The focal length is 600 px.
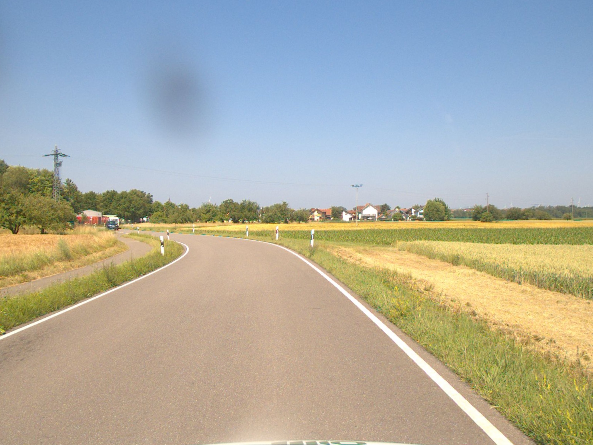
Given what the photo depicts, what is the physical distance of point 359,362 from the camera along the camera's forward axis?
20.9 feet

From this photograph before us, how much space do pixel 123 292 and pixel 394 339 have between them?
8455 millimetres

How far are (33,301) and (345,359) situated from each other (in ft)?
22.7

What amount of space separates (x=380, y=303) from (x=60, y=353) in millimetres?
5222

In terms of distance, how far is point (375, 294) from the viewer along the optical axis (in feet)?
36.8

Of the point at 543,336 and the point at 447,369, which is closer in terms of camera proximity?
the point at 447,369

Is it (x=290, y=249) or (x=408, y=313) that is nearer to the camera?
(x=408, y=313)

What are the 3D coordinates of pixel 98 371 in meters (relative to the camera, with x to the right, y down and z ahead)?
(-2.09, 1.50, 6.29)

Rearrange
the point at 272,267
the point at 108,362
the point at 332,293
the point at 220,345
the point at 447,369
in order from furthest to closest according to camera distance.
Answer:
the point at 272,267
the point at 332,293
the point at 220,345
the point at 108,362
the point at 447,369

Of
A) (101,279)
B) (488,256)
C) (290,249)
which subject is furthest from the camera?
(290,249)

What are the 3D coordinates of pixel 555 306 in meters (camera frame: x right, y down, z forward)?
(6.33, 1.96, 14.71)

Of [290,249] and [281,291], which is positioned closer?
[281,291]

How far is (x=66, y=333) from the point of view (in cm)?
865

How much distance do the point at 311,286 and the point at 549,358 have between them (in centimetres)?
668

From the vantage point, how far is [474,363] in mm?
6015

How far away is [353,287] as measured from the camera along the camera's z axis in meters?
13.2

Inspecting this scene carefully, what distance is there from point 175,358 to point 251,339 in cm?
127

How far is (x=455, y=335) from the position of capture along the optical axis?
7.10m

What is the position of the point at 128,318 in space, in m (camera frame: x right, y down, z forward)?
(-2.78, 1.52, 9.88)

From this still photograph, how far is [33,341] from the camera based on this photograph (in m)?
8.22

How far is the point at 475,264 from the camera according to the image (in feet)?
88.0

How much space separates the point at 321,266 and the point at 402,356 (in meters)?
12.6

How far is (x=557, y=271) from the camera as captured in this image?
19.4m
